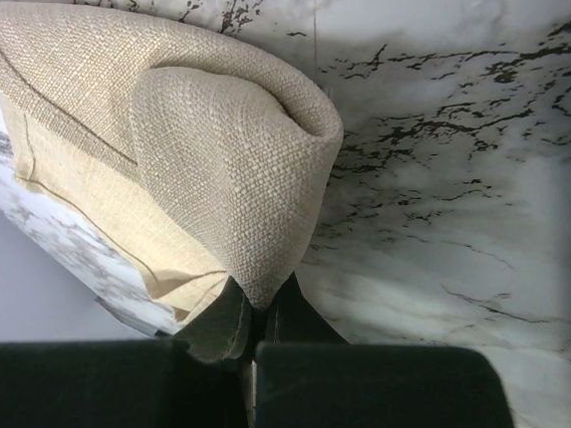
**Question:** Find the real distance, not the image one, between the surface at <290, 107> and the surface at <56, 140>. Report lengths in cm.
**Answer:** About 17.2 cm

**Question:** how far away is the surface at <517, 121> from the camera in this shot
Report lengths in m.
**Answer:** About 0.077 m

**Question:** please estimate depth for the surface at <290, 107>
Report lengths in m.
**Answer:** About 0.096 m

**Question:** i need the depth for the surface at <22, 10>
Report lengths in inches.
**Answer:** About 4.7 in

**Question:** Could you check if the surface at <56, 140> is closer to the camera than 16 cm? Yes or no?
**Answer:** No

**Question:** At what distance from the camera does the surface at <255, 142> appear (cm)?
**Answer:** About 9.0 cm

